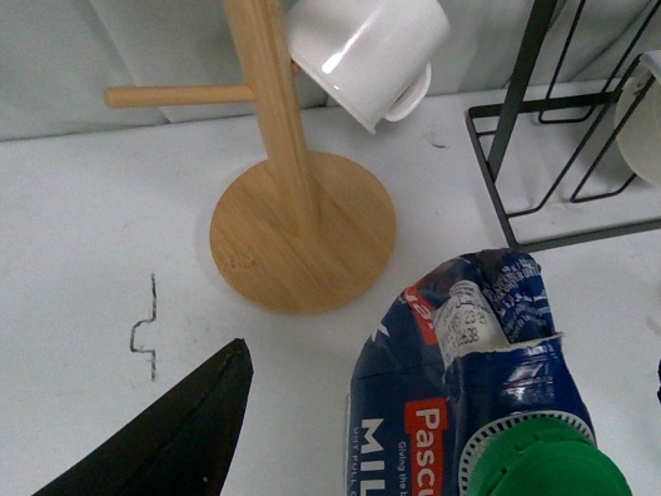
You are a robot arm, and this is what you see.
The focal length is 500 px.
- Would the right arm have the shorter reach to the green cap near [541, 480], if arms stood at the photo's left and right edges?
- yes
- Rotate this picture by 180°. Which side is the green cap near [541, 480] on relative to the wooden mug tree, right or left?
- left
- If an editor dragged the two together until they overlapped, respecting occlusion by depth, which of the wooden mug tree or the green cap near [541, 480] would stay fully visible?
- the green cap
- If the photo were read like a map with north at the top, which of the green cap near [541, 480] or the cup would be further north?
- the cup
- If the arm drove the camera straight at either of the green cap near [541, 480] or the cup at the same speed, which would leave more time to stop before impact?
- the cup
- Scanning the photo from top to bottom, do you reach the cup after the wooden mug tree?
- no
